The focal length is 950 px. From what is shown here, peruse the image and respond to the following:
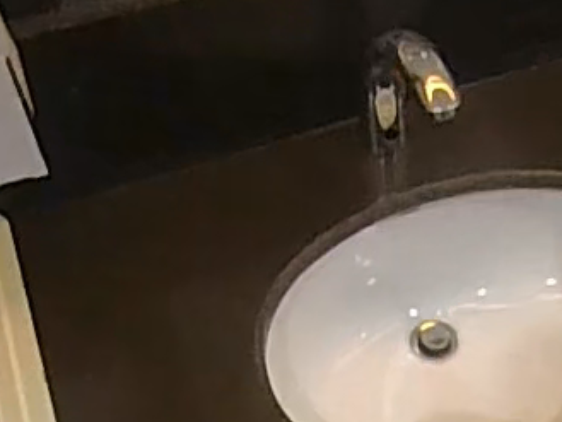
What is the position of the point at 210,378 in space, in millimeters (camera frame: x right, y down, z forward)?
(-59, 146, 831)

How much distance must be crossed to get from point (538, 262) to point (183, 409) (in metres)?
0.418

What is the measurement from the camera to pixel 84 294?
91.9cm

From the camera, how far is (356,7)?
107.9cm

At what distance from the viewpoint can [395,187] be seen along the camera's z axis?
1.048 m

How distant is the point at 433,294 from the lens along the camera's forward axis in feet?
3.483

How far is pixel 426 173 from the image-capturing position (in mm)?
1045

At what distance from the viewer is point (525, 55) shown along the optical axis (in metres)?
1.103

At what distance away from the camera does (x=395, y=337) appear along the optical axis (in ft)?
3.536

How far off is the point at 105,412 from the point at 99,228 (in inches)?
8.16

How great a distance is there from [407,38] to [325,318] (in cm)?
34.0

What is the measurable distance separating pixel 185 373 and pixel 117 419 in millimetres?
68

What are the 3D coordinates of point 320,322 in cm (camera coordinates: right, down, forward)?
(4.5, 12.4, 105.4)

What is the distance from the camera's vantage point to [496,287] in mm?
1010

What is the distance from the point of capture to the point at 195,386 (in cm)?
82.7

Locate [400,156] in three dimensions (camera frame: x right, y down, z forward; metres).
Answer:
(0.132, -0.060, 1.038)

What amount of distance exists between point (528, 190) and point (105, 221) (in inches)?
17.02
